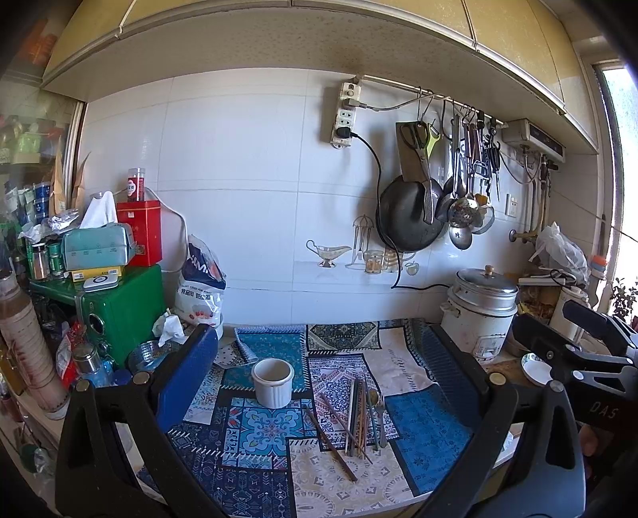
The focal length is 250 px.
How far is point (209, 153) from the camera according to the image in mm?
615

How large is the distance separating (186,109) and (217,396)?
0.806 meters

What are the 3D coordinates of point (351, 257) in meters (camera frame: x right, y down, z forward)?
(0.098, 0.003, 0.739)

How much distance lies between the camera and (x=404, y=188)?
62.4 centimetres

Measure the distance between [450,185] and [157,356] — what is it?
3.076 ft

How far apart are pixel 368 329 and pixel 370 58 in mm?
829

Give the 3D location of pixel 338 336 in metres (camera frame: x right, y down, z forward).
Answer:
(0.062, 0.265, 0.779)

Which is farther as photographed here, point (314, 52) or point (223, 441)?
point (314, 52)

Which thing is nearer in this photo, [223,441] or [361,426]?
[223,441]

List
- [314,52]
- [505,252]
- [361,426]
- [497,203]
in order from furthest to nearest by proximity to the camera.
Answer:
[505,252] → [497,203] → [314,52] → [361,426]

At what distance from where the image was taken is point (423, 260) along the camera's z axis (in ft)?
2.527

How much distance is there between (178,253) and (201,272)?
0.176 meters

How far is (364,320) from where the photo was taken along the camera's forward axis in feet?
2.624

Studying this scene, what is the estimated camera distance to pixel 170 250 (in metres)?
0.668

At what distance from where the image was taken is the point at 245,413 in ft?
1.486

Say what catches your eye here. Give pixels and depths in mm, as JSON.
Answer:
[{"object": "fork", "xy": [382, 431], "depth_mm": 425}, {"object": "patchwork mat", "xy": [422, 430], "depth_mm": 418}, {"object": "green box", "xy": [119, 307], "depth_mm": 415}, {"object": "white ribbed cup", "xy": [273, 382], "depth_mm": 452}]

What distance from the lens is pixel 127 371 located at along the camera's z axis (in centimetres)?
38.5

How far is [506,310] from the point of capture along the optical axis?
56.2 cm
